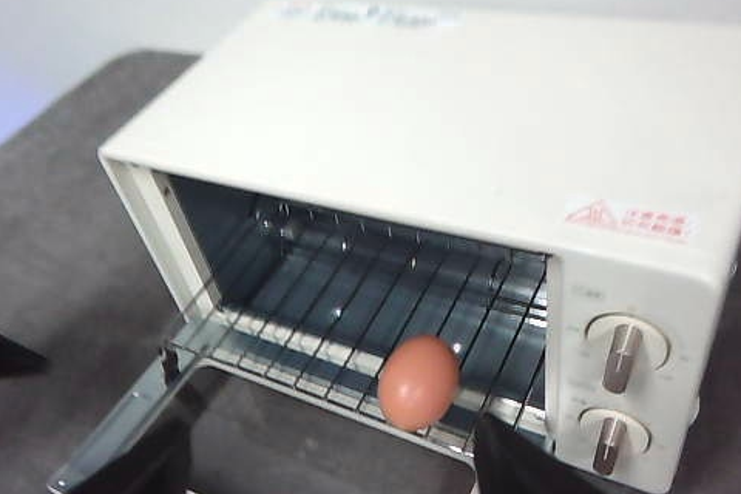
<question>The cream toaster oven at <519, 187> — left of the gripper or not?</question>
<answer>Nope</answer>
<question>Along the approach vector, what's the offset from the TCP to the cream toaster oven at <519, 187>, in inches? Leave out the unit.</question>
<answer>9.0</answer>
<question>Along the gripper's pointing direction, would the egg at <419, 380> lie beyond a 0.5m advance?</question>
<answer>Nope</answer>
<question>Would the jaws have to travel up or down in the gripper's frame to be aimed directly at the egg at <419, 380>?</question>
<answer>down</answer>
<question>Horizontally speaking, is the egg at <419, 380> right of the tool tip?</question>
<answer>Yep</answer>
